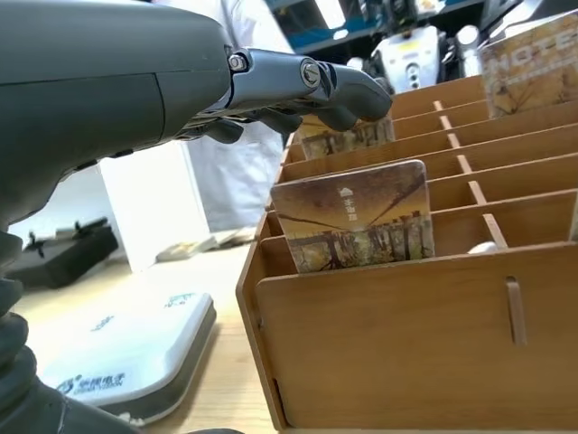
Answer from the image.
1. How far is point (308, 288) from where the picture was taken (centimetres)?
14.8 centimetres.
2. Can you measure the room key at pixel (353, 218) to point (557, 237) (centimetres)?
8.1 centimetres.
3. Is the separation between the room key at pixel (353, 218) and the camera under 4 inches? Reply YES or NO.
NO.
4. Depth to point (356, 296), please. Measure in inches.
5.7 inches.
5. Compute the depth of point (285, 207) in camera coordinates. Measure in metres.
0.139 metres.
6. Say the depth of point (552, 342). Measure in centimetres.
13.2 centimetres.
